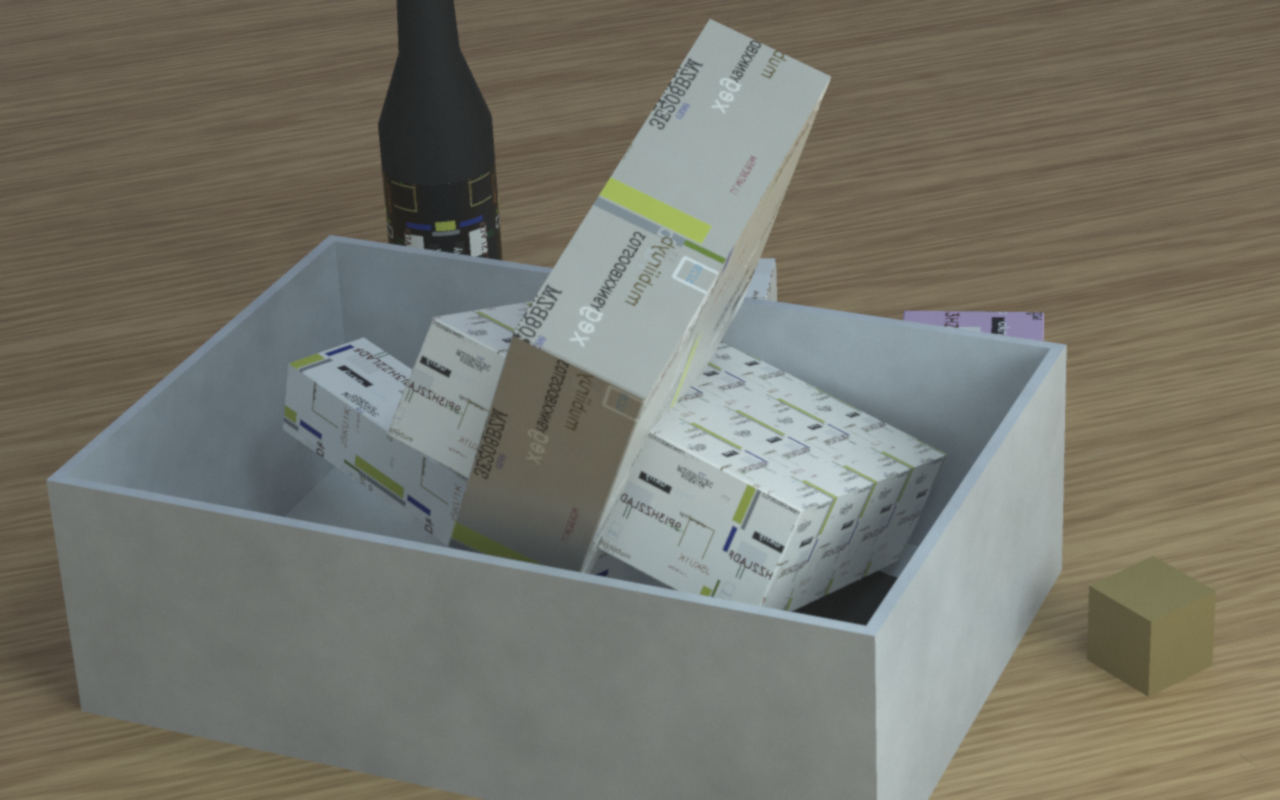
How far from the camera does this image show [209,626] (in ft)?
4.498

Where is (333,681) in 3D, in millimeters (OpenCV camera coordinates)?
(-131, 121, 1356)

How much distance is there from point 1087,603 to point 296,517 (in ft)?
1.286

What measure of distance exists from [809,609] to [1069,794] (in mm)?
172

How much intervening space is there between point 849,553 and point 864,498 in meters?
0.034

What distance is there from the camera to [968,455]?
58.27 inches

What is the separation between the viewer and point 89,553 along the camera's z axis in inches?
54.32

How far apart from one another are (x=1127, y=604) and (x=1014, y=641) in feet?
0.208

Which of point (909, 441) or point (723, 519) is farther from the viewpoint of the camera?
point (909, 441)

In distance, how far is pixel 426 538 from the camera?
1542 mm

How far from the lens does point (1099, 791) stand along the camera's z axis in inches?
52.65

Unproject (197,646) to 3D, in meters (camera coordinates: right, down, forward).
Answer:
(-0.193, 0.108, 1.379)

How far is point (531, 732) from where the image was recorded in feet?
4.345

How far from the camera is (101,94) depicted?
2070mm

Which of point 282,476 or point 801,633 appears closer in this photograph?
point 801,633

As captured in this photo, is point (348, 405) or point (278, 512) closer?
point (348, 405)

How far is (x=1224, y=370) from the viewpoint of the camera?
1.664 metres
